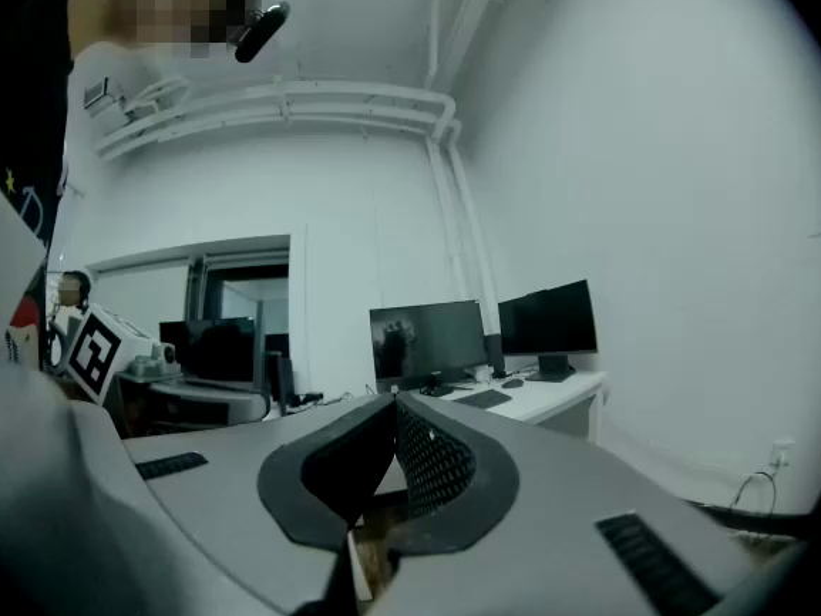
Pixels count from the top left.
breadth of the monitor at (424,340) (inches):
14.5
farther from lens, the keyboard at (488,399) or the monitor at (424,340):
monitor
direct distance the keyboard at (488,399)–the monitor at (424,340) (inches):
16.4
